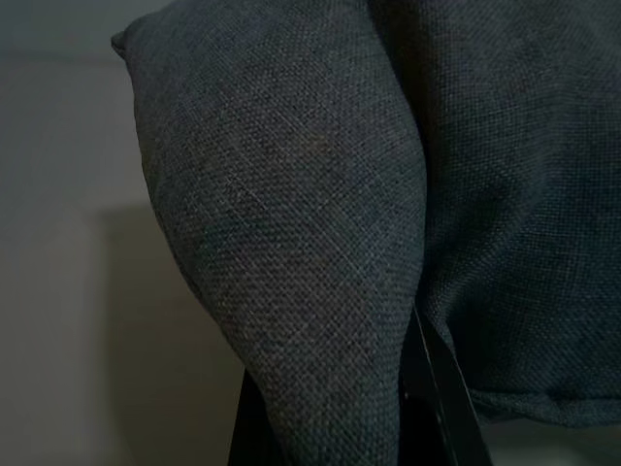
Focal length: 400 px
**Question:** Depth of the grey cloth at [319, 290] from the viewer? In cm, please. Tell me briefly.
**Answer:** The grey cloth at [319, 290] lies at roughly 5.9 centimeters from the camera.

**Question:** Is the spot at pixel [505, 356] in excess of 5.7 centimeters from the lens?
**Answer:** yes

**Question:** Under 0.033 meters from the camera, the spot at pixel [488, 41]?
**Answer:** no

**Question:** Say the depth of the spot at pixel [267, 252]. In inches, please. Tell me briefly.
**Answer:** Looking through the camera, the spot at pixel [267, 252] is about 2.4 inches away.

